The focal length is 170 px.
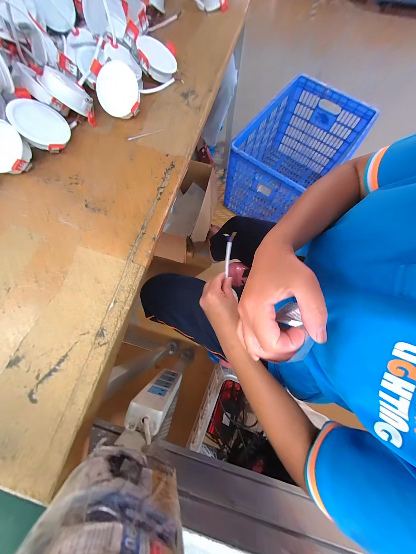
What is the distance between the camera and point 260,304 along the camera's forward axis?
6.11 inches

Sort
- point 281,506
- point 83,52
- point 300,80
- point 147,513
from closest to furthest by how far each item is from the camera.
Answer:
point 147,513 < point 281,506 < point 83,52 < point 300,80

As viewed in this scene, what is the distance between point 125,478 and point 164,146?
44.3 centimetres

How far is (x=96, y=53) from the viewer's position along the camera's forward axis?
30.4cm

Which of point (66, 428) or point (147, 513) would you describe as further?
point (66, 428)

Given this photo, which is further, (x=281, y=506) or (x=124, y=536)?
(x=281, y=506)

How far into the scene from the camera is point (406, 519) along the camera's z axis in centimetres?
13.3

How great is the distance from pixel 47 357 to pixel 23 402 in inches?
1.96

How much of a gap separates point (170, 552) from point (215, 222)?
3.812ft

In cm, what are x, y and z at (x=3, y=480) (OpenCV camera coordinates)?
(-21.2, 21.1, 18.2)

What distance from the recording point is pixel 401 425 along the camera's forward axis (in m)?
0.139

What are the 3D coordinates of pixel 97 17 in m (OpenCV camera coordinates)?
(-0.194, -0.455, 0.307)

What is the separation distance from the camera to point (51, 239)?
26.0 cm

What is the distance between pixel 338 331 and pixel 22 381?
14.31 inches

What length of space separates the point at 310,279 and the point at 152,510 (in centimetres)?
24.2

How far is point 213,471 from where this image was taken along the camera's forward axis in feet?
0.921

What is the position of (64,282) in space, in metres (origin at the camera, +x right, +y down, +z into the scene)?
(-0.200, 0.007, 0.243)

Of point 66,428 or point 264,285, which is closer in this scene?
point 264,285

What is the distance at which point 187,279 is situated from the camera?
433 millimetres

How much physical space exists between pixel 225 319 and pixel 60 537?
234 millimetres

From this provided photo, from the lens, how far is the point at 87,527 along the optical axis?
4.87 inches

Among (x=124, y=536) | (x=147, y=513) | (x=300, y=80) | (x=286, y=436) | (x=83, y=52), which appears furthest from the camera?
(x=300, y=80)

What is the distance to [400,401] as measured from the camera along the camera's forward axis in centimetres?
13.5
